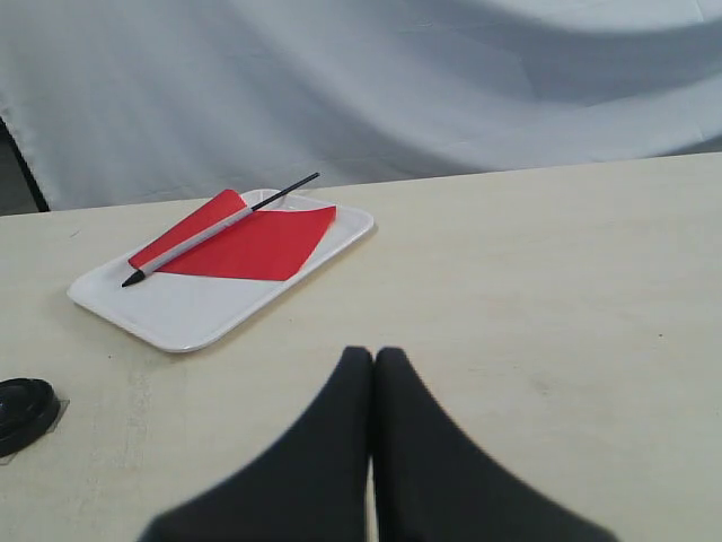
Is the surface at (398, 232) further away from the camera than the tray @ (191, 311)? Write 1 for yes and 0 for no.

1

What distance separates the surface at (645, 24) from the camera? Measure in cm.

About 85.9 cm

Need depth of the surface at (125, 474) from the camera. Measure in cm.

About 33.0 cm

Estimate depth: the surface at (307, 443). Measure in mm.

About 78 mm

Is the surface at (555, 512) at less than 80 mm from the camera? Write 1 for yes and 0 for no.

1

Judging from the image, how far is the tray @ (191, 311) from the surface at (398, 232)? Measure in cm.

About 20.5 cm

